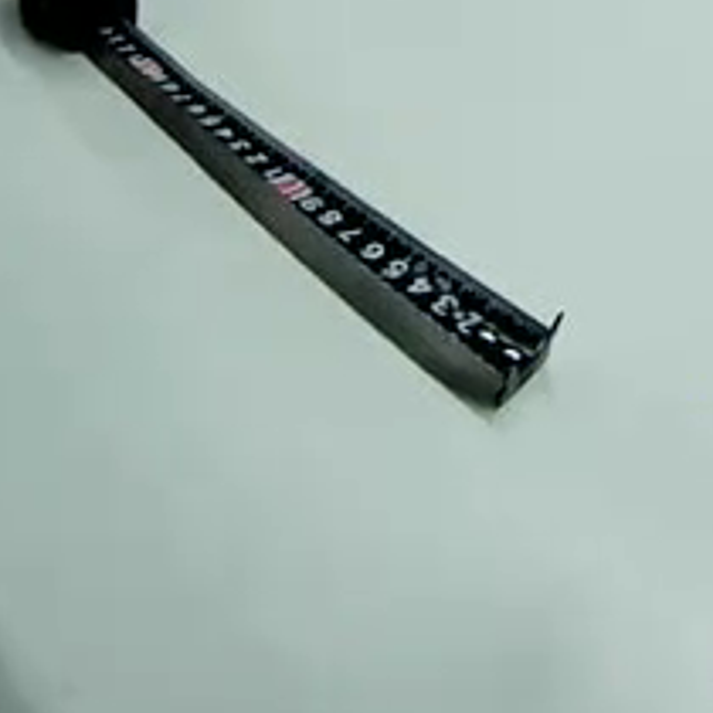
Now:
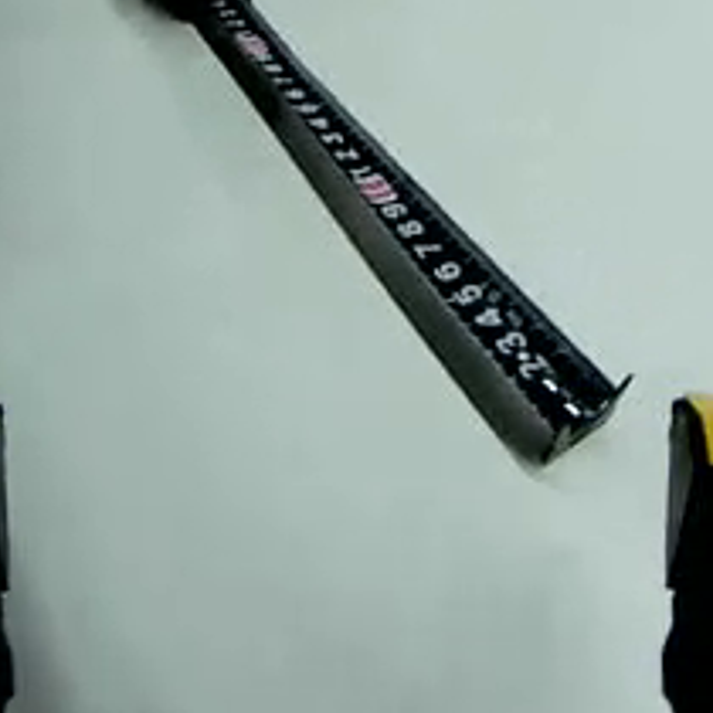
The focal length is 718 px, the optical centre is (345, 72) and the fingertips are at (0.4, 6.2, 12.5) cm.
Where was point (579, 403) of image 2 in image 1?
[518, 346]
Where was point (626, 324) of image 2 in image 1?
[538, 280]
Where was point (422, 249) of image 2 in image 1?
[345, 234]
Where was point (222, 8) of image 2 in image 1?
[110, 35]
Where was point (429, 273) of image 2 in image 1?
[357, 254]
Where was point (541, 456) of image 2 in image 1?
[493, 399]
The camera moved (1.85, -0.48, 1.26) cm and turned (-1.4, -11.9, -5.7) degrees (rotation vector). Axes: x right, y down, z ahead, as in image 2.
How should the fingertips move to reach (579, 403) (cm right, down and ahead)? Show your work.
In image 1: (518, 346)
Lens distortion: too large to triangulate
Depth by eye: about 16.2 cm
Right of the camera: about 5.9 cm
Down from the camera: about 8.4 cm
From the fingertips = (right, down, depth) - fingertips = (5.9, 8.4, 16.2) - (0.4, 6.2, 12.5) = (5.5, 2.2, 3.7) cm
Between the fingers? no
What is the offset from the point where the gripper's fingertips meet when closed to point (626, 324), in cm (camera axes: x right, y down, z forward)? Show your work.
In image 1: (538, 280)
Lens distortion: too large to triangulate
Depth by eye: about 19.7 cm
Right of the camera: about 8.5 cm
Down from the camera: about 7.7 cm
From the fingertips = (right, down, depth) - fingertips = (8.5, 7.7, 19.7) - (0.4, 6.2, 12.5) = (8.1, 1.5, 7.2) cm
Between the fingers? no
